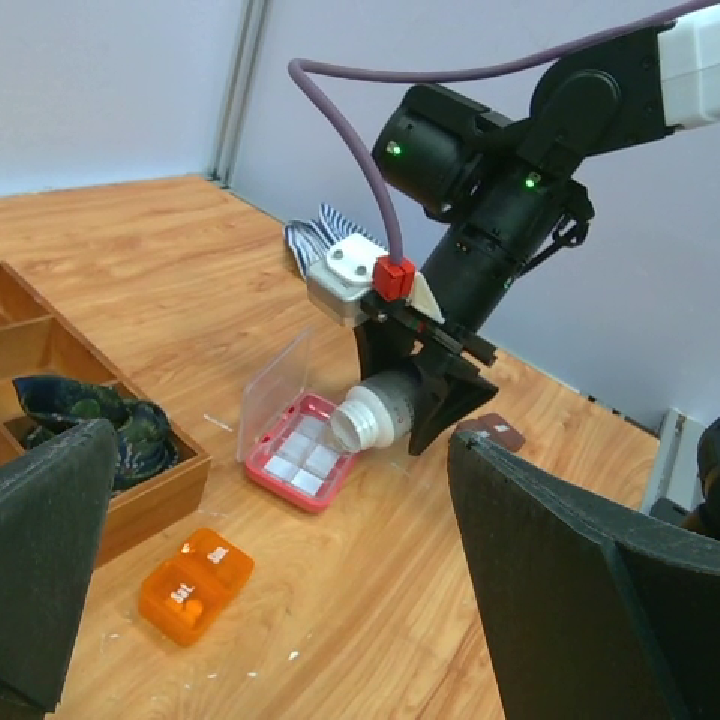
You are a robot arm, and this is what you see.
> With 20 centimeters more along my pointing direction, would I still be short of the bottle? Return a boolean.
False
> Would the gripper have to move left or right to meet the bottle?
Right, as far as I can tell.
